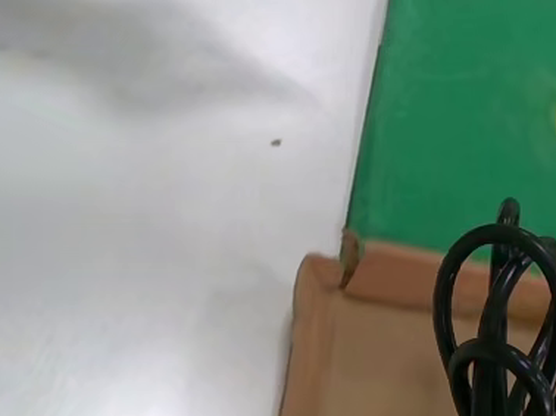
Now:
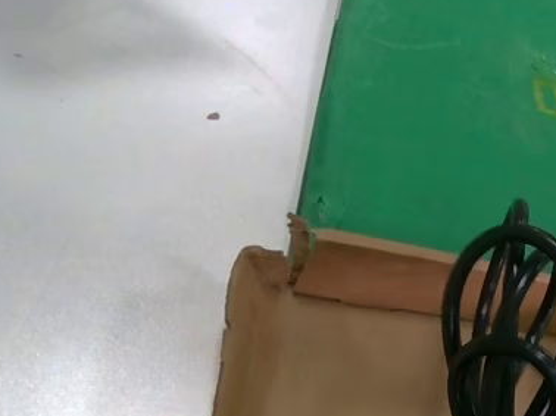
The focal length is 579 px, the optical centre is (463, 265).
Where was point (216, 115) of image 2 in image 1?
[279, 142]
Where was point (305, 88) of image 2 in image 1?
[352, 117]
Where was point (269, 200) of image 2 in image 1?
[323, 213]
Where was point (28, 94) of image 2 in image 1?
[129, 126]
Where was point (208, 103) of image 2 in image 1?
[271, 131]
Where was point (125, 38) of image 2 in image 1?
[204, 77]
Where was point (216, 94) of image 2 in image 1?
[278, 124]
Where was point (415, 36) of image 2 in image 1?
[446, 68]
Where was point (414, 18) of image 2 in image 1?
[445, 53]
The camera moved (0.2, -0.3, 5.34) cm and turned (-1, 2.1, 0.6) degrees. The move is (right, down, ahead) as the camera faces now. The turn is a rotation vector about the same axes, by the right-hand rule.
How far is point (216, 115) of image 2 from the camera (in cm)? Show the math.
Match in image 1: (279, 142)
Lens distortion: small
Without the rotation = (279, 142) rotated by (1, -2.1, -0.6) degrees = (253, 132)
Shift in x = 253 − 216 = 37 px
Pixels from centre = 253 − 463 = -210 px
Depth = (focal length × move right − pixels from centre × move ahead) ÷ shift = (579 × 0.2 − (-210) × 5.34) ÷ 37 = (115.8 − (-1121.4)) ÷ 37 = 1237.2 ÷ 37 = 33.4 cm
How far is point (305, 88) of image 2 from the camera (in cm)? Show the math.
Match in image 1: (352, 117)
Lens distortion: small
Without the rotation = (352, 117) rotated by (1, -2.1, -0.6) degrees = (328, 106)
Shift in x = 328 − 305 = 23 px
Pixels from centre = 328 − 463 = -135 px
Depth = (focal length × move right − pixels from centre × move ahead) ÷ shift = (579 × 0.2 − (-135) × 5.34) ÷ 23 = (115.8 − (-720.9)) ÷ 23 = 836.7 ÷ 23 = 36.4 cm
